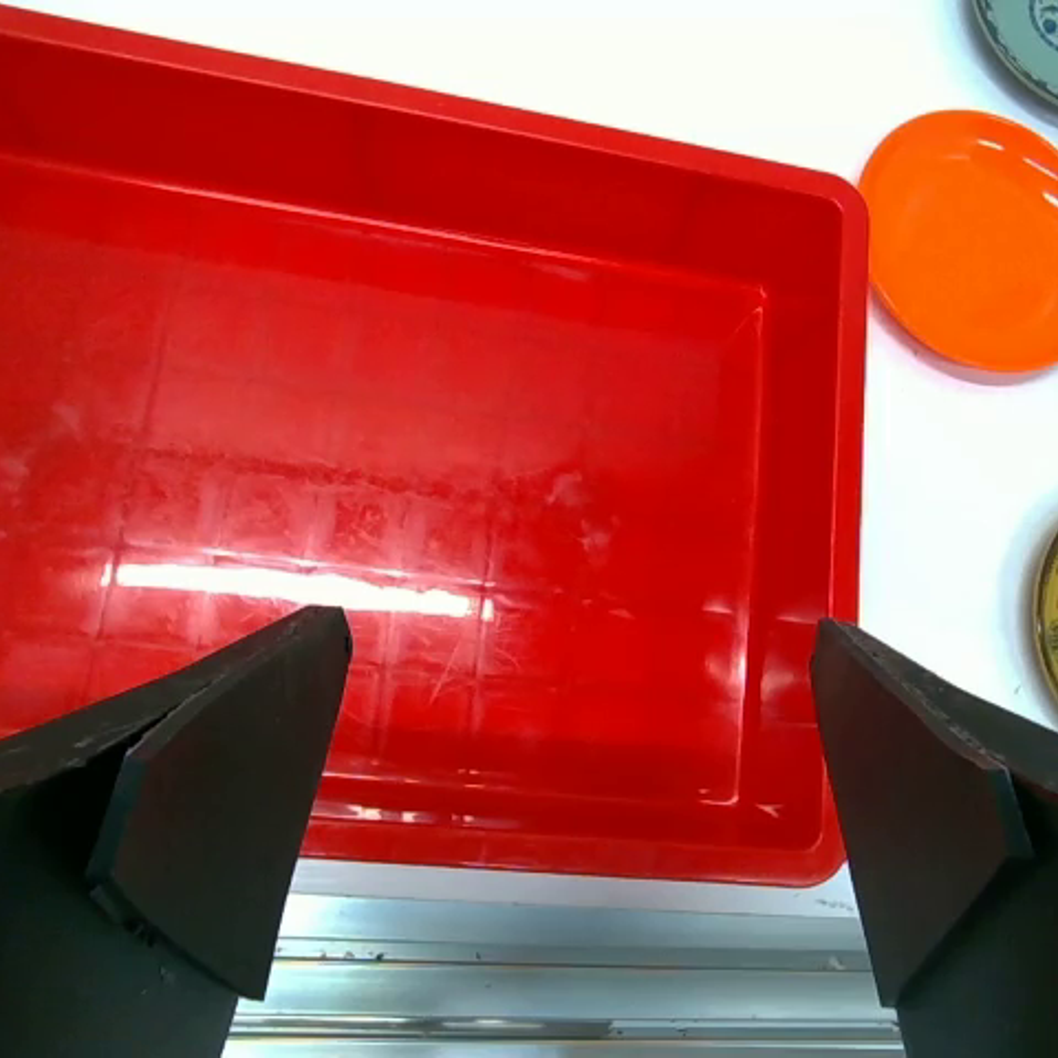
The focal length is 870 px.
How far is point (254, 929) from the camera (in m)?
0.115
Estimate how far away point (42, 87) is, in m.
0.336
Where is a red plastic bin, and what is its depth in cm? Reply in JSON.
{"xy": [272, 336], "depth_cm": 38.4}
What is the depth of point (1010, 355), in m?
0.449
